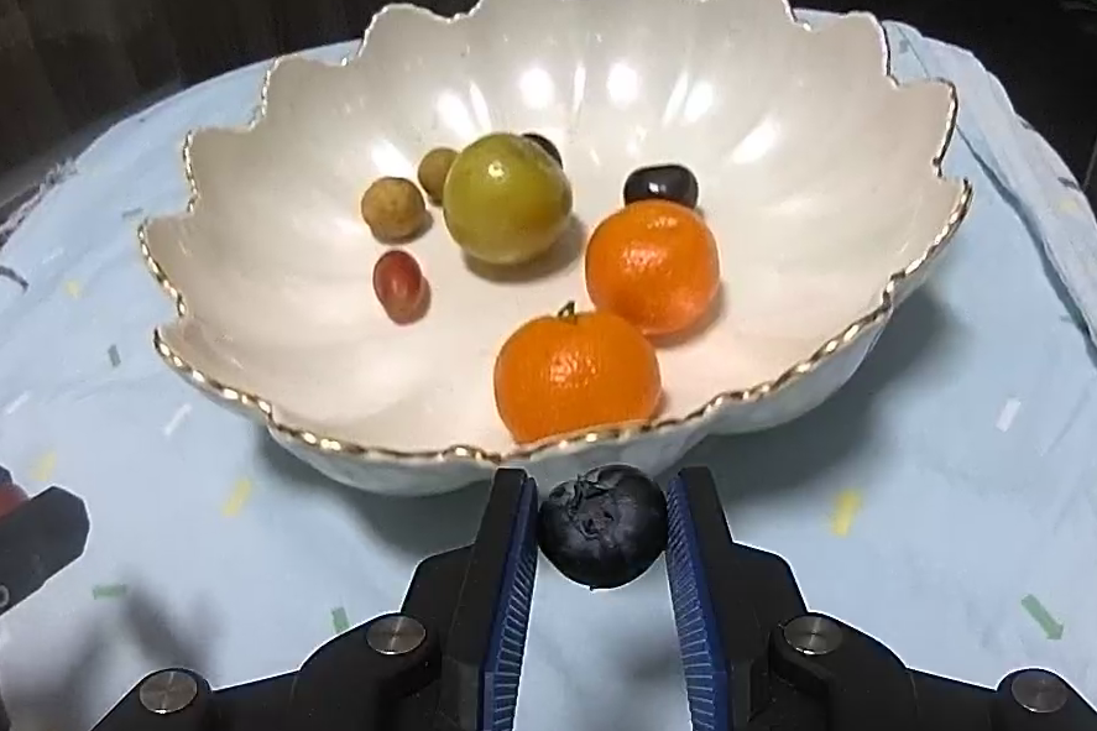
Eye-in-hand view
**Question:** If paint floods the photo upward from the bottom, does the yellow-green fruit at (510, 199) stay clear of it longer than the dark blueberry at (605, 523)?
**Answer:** yes

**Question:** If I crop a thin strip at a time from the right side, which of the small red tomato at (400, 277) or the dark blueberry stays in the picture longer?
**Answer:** the small red tomato

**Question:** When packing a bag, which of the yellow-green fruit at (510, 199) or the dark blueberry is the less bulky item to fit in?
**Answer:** the dark blueberry

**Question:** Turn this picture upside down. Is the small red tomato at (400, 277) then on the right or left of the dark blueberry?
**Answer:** right

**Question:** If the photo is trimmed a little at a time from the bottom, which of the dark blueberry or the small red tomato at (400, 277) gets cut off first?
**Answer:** the dark blueberry

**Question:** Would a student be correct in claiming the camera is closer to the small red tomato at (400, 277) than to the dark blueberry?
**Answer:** no

